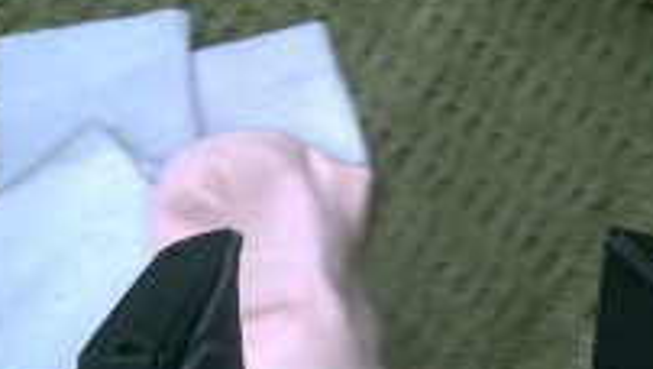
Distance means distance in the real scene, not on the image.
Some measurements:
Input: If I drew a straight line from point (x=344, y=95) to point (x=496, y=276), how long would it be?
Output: Somewhere around 83 mm.
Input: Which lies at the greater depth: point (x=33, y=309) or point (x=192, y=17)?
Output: Point (x=192, y=17) sits farther back.
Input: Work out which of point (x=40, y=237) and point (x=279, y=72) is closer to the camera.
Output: Looks like point (x=40, y=237).
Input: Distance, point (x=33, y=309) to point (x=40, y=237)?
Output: It comes to 21 mm.
